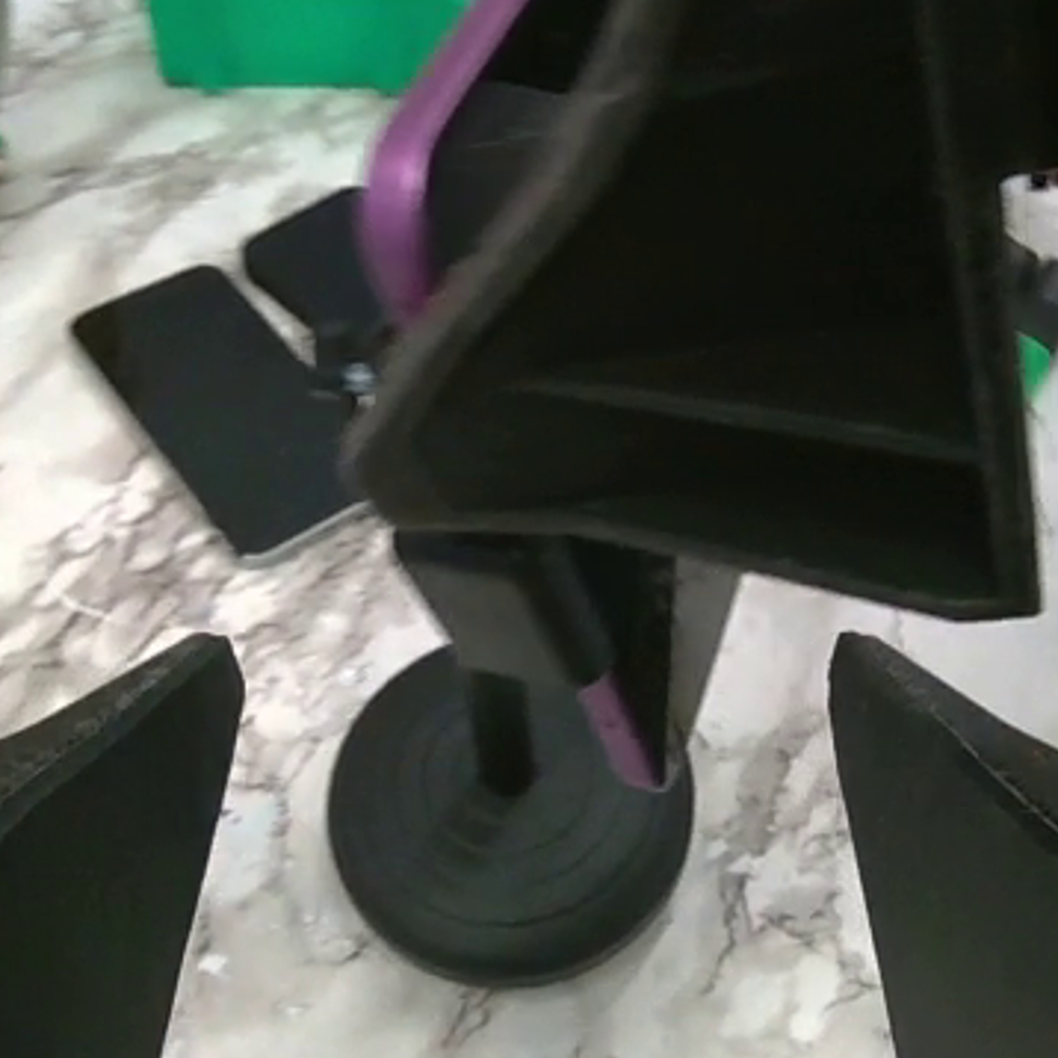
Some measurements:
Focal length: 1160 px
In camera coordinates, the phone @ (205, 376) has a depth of 46 cm.
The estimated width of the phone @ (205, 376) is 7 cm.
